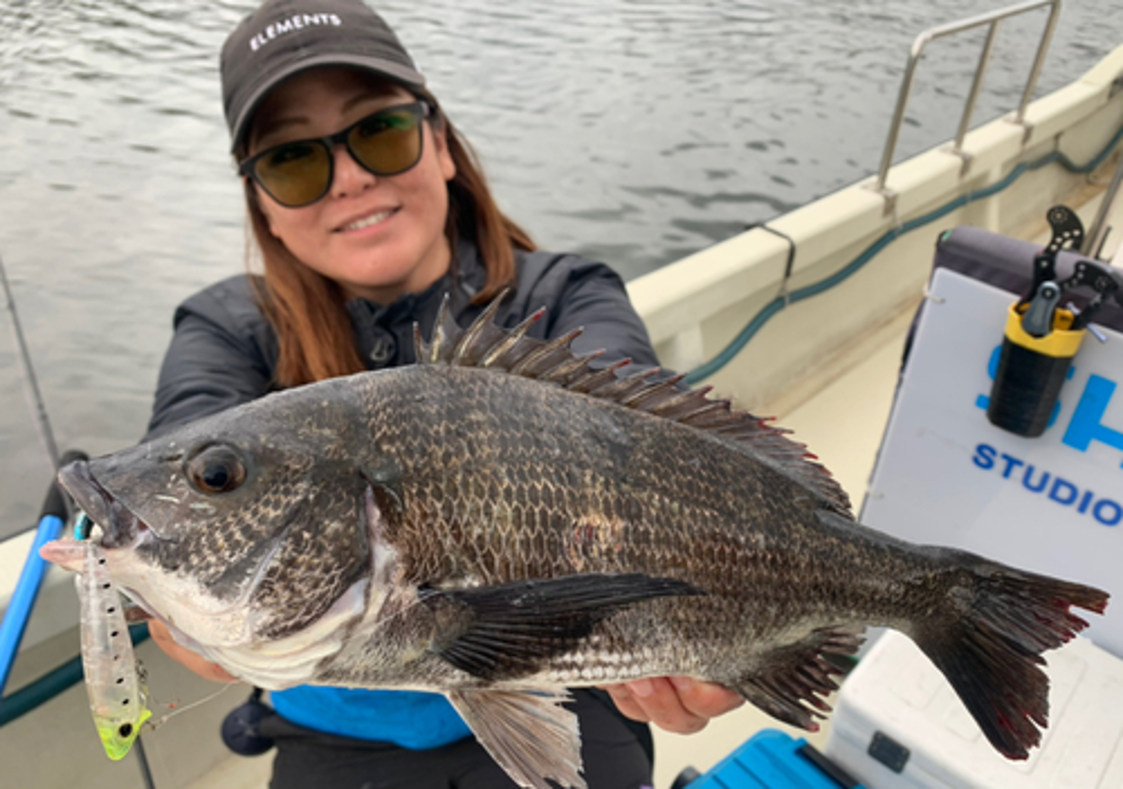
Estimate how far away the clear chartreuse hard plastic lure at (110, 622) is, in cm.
28.6
